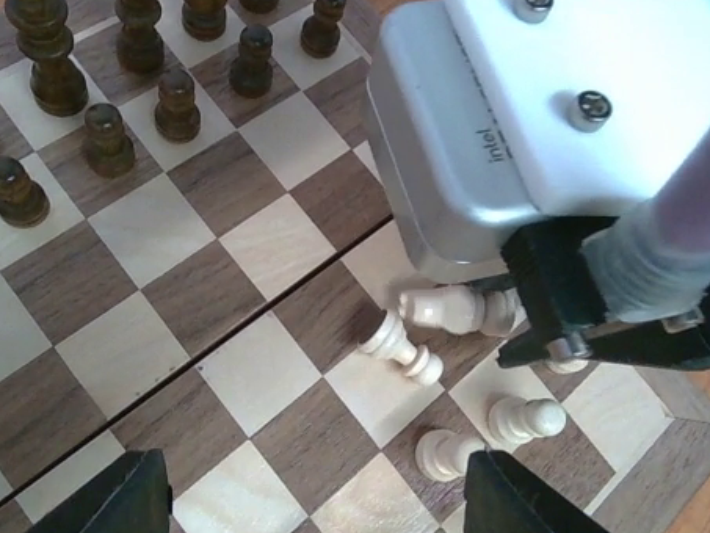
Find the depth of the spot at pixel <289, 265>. Roughly 207 millimeters.
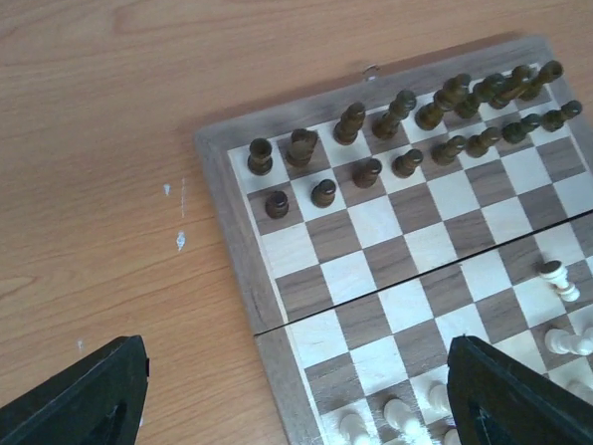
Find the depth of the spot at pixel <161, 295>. Roughly 266 millimeters.
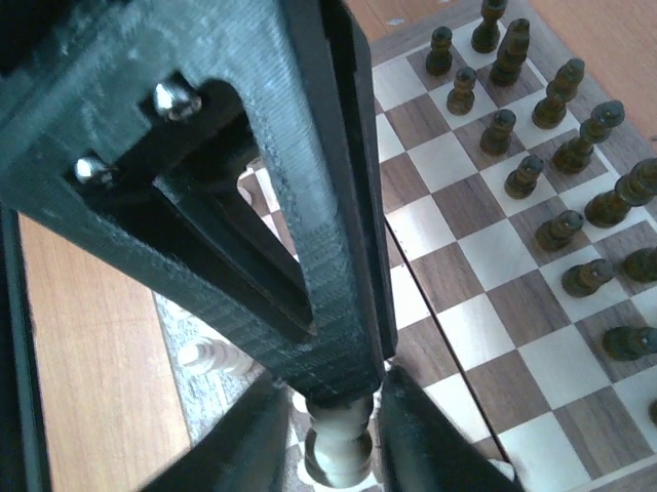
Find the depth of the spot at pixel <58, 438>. Roughly 248 millimeters.
